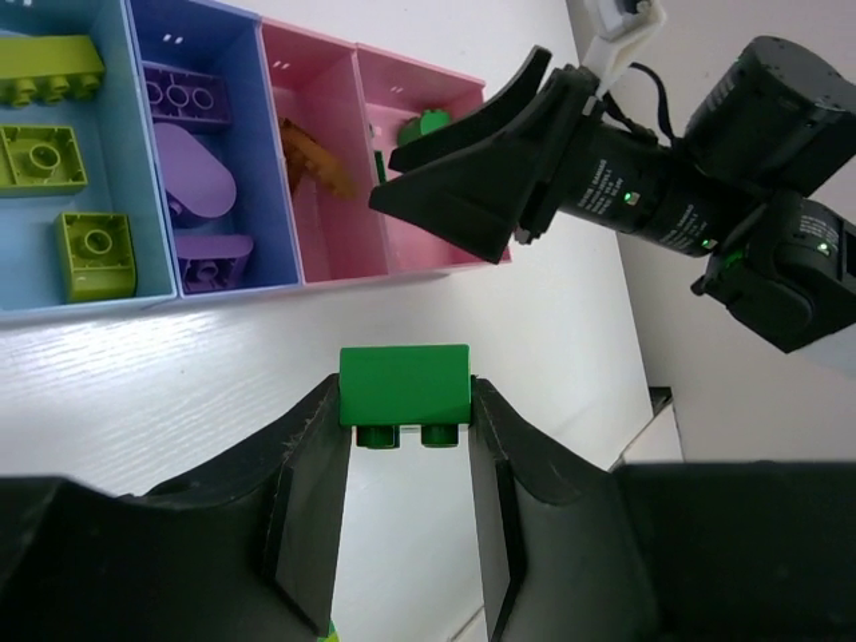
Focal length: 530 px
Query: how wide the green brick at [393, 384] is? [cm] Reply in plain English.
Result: Around 1.9 cm, I'd say.
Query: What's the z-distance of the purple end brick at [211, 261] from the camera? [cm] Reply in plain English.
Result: The depth is 32.4 cm.
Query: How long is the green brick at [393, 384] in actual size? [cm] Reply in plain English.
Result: My estimate is 3.2 cm.
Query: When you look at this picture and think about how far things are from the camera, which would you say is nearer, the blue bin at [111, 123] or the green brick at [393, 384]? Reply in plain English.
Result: Closer: the green brick
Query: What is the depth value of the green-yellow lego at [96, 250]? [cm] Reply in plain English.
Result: Approximately 28.2 cm.
